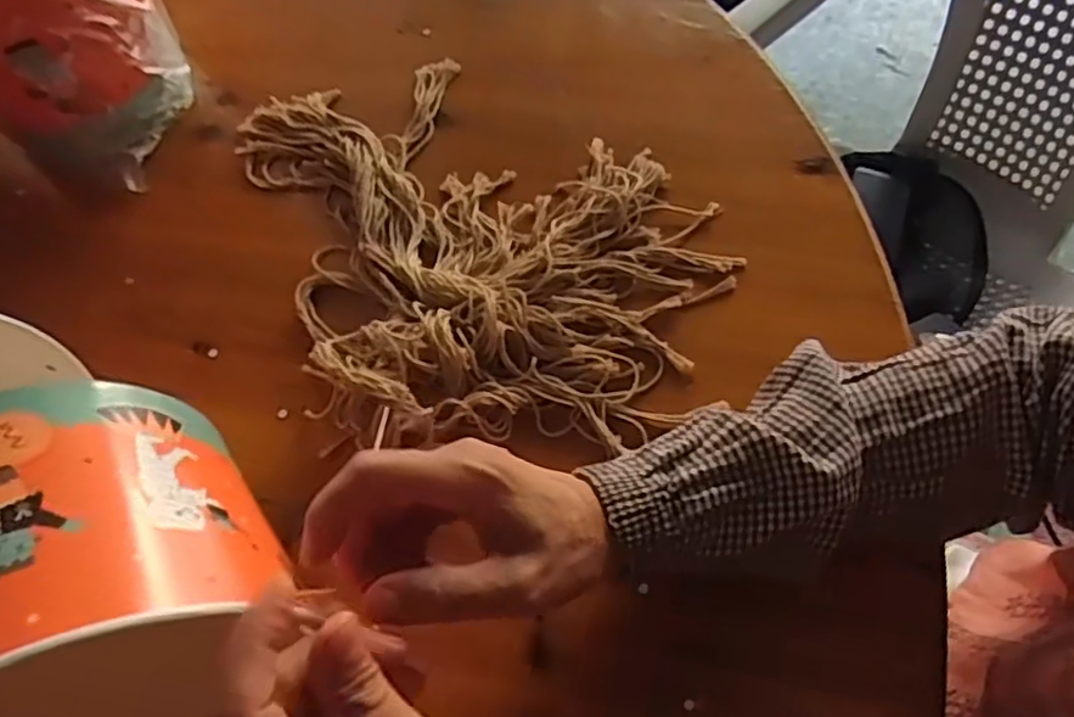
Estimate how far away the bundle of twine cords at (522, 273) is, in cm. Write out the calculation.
Endpoints: (241, 123), (675, 423)
True size ~ 32.5 cm
Size in pixels = sqrt((675 - 241)**2 + (423 - 123)**2) = 528 px
Focal length ~ 750 px
Depth = focal length * true size / size in pixels = 750 * 32.5 / 528 = 46.2 cm
